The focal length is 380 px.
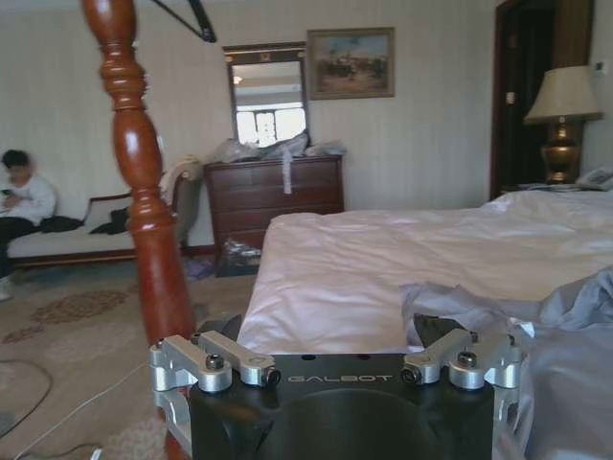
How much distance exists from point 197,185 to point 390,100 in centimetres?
199.8

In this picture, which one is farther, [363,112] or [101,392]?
[363,112]

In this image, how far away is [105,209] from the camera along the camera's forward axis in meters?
3.503

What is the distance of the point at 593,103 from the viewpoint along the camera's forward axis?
7.580ft

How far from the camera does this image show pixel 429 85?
3627 millimetres

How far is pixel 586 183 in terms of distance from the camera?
86.85 inches

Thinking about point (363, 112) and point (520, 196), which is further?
point (363, 112)

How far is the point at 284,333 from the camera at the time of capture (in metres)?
0.676

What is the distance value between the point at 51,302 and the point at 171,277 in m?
2.598

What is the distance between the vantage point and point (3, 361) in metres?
1.912

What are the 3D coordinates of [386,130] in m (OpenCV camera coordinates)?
(0.768, -1.022, 3.697)

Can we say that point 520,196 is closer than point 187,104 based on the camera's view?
Yes

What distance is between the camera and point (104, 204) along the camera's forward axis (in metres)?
3.547

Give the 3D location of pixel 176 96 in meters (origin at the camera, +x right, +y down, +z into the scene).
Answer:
(-1.227, -1.294, 3.504)

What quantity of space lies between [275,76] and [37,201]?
2.482m

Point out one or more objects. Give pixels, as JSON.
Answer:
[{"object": "clothes hanger", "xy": [187, 18]}]

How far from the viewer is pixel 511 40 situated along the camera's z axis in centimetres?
342.7

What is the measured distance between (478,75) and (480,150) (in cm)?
72.3
